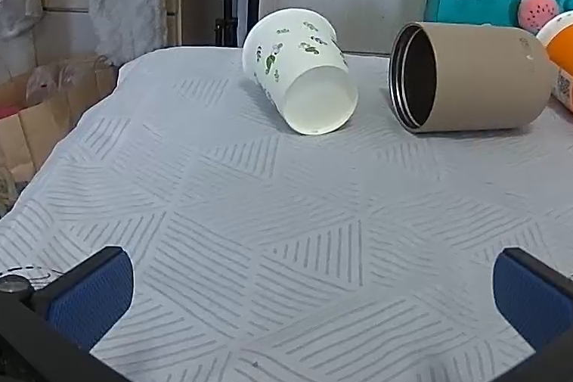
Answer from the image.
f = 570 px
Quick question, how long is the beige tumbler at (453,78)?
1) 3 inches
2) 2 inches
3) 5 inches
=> 3
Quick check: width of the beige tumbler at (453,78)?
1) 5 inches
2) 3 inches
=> 2
